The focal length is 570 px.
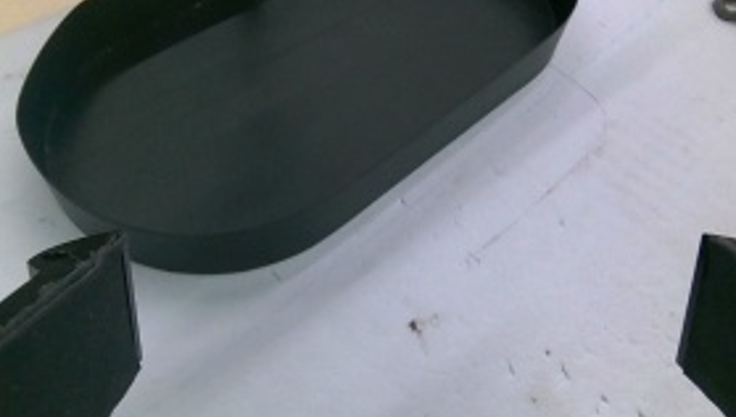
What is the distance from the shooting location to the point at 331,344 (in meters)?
0.210

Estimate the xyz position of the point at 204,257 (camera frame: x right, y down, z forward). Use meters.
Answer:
(-0.060, 0.018, 0.207)

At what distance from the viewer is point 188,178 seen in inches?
9.52

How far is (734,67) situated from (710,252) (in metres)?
0.301

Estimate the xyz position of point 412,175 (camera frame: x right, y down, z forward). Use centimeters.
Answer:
(2.0, -1.5, 26.0)

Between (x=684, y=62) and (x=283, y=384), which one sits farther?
(x=684, y=62)

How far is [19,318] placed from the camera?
0.063 metres

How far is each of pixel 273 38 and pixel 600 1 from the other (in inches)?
8.00

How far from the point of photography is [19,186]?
23.2 cm

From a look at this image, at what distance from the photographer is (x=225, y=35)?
29.5 centimetres

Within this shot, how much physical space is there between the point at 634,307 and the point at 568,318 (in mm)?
30

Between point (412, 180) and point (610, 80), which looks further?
point (610, 80)

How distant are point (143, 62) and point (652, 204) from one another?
0.251m

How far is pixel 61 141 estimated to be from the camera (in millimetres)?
243

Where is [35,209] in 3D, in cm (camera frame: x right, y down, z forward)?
(-13.5, 0.1, 22.6)

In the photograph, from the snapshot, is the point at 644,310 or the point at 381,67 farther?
the point at 381,67

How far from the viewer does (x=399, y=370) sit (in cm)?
20.7

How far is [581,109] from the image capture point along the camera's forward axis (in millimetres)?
298

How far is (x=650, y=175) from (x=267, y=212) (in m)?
0.182

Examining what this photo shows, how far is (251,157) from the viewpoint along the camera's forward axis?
0.253 meters

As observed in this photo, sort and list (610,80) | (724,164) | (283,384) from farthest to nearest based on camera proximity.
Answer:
(610,80) > (724,164) > (283,384)

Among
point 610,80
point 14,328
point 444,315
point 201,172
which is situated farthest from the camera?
point 610,80

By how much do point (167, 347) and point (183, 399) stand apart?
0.021 m
